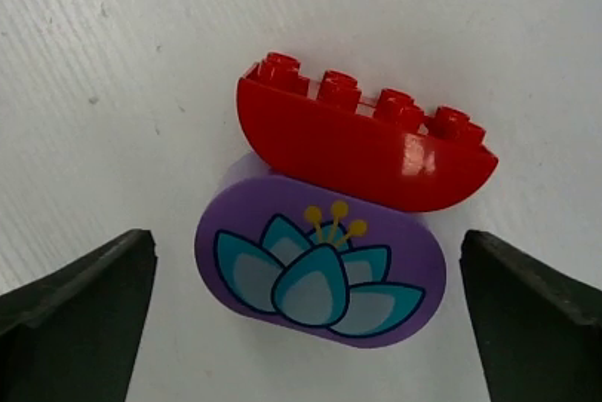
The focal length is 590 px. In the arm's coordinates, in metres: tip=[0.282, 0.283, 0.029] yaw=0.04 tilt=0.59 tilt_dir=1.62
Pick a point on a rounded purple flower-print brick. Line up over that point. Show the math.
Rounded purple flower-print brick: pixel (355, 282)
Spot straight below the gripper: (304, 242)
Gap right in the image ≈ 0.012 m
Gap up in the image ≈ -0.007 m
Image right, in the arm's axes = (cos(yaw), sin(yaw)) = (cos(0.04), sin(0.04)) = (0.999, 0.040)
Image up, in the arm's axes = (-sin(yaw), cos(yaw)) = (-0.040, 0.999)
Move = gap right · image right + gap up · image up = 0.012 · (0.999, 0.040) + (-0.007) · (-0.040, 0.999) = (0.012, -0.007) m
Target = tip + move = (0.282, 0.283) + (0.012, -0.007) = (0.294, 0.276) m
Length of the move = √(0.012² + (-0.007)²) = 0.014 m
Lined up before the move (within 0.02 m)? 0.014 < 0.02, so yes
